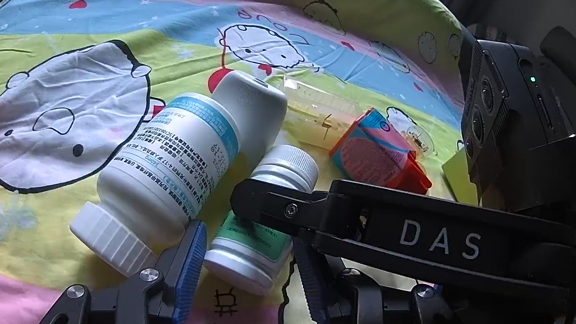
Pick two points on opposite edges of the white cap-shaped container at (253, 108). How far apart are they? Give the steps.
Physical size ≈ 5.0 cm
Opposite edges: (215, 88), (276, 136)
Apparent size = √((276 − 215)² + (136 − 88)²) = 78 px
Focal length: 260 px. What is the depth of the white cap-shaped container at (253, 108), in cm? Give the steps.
Distance from the camera = focal length × physical size / apparent size = 260 × 5.0 / 78 = 16.7 cm
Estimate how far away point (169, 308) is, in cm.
6.4
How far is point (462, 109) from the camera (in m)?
0.497
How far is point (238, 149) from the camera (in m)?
0.146
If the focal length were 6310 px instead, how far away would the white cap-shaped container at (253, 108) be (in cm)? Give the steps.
Distance from the camera = focal length × physical size / apparent size = 6310 × 5.0 / 78 = 404.5 cm
